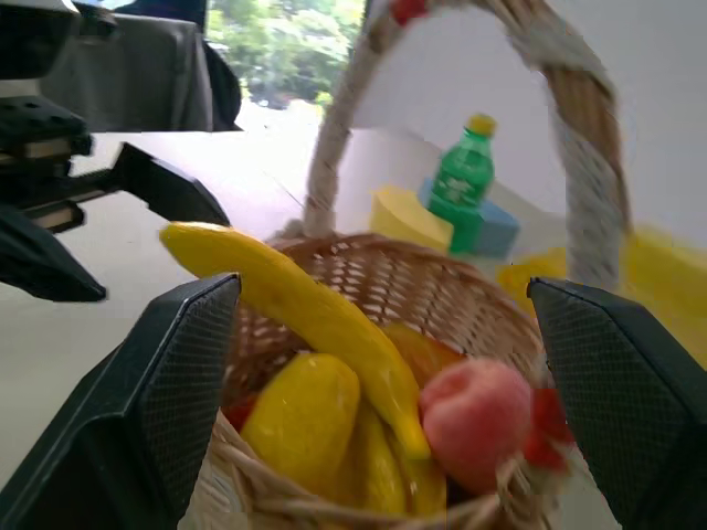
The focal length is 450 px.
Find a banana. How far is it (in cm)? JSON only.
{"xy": [309, 309], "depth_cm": 22.5}
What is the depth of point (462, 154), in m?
0.472
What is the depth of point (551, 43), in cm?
11.8
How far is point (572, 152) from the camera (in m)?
0.118
